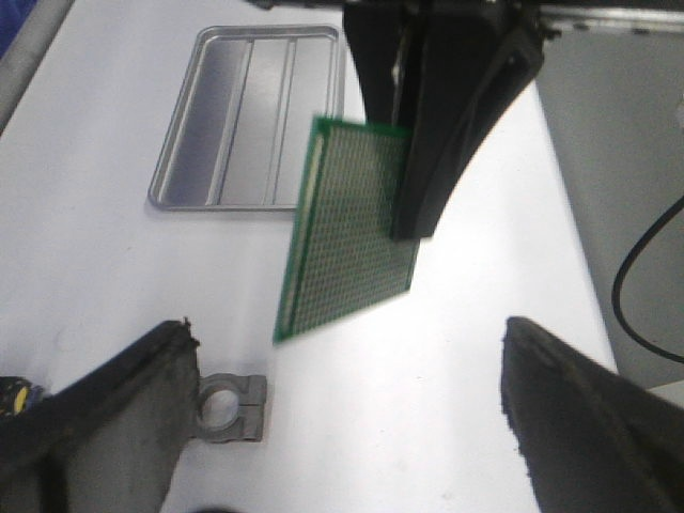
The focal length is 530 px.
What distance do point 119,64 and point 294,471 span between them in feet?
1.326

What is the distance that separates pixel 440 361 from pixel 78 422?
11.16 inches

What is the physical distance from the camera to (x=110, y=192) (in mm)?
420

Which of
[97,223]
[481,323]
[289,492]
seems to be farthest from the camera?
[97,223]

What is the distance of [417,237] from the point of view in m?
0.171

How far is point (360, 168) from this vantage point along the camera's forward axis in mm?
144

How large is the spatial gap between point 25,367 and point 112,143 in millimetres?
195

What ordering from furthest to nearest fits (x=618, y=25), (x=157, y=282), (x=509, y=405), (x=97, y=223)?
1. (x=97, y=223)
2. (x=157, y=282)
3. (x=618, y=25)
4. (x=509, y=405)

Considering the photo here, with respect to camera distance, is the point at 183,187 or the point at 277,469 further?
the point at 183,187

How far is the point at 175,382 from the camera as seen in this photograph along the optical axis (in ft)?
0.332

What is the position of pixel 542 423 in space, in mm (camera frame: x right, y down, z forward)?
(35, 33, 94)

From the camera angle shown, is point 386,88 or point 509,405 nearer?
point 509,405

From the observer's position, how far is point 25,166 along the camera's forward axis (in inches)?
17.17

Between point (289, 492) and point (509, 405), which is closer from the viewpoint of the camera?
point (509, 405)

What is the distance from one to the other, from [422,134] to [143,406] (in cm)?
10.6

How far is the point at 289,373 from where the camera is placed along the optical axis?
0.334m

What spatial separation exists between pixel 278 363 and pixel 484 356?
5.16 inches

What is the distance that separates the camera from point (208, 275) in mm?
376

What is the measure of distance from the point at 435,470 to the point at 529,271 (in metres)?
0.148

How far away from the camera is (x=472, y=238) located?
0.384 m

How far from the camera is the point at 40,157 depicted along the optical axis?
44.1cm

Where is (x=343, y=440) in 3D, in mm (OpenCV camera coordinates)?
(1, 120, 309)

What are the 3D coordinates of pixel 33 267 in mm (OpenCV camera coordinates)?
(-223, 23, 383)
